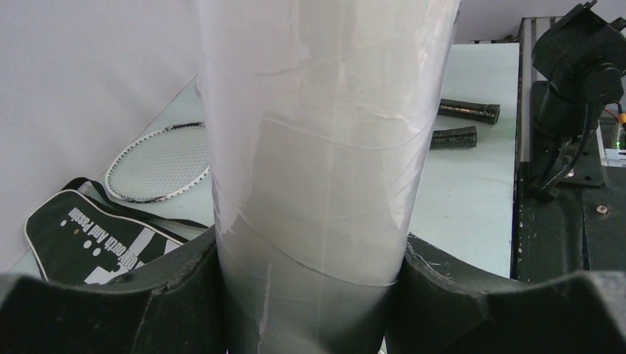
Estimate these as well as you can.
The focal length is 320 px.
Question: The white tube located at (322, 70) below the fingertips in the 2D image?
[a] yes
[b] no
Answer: [b] no

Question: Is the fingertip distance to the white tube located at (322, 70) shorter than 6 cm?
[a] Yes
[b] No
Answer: [b] No

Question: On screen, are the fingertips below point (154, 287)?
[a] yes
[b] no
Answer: [b] no

